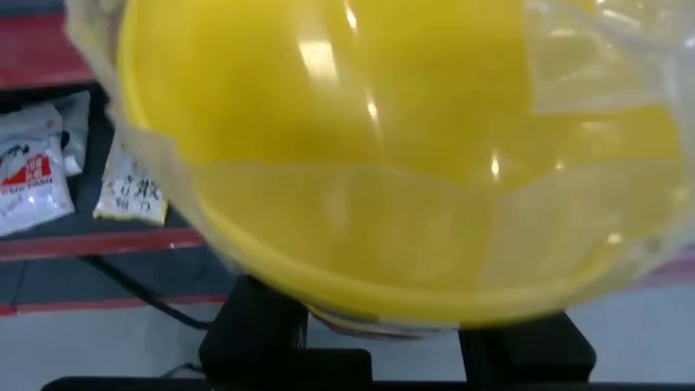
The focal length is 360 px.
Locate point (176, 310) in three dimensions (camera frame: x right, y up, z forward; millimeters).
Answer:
(-480, -322, 1018)

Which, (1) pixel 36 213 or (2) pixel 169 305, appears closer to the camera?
(1) pixel 36 213

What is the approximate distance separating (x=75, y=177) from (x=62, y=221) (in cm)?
8.5

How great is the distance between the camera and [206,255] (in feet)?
3.281

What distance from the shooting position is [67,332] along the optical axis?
103.3 centimetres

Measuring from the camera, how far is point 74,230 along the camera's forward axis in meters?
0.626

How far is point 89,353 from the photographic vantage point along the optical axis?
1010 mm

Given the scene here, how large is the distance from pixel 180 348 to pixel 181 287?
171 mm

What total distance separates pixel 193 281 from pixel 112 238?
1.317ft

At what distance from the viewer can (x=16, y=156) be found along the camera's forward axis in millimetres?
635

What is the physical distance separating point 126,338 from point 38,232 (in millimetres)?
514

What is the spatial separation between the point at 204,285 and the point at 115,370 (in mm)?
342

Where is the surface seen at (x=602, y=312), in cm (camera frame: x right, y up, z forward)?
(70.6, -31.4, 97.2)

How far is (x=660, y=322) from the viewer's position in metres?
0.951

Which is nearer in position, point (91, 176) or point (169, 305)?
point (91, 176)

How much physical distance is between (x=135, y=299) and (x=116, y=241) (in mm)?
469

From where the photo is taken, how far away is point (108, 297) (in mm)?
1011

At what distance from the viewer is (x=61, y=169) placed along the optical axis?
0.636 metres

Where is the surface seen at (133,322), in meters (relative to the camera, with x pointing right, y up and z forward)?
(-0.607, -0.358, 1.023)

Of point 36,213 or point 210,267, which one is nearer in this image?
point 36,213

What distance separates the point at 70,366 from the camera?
3.298 ft
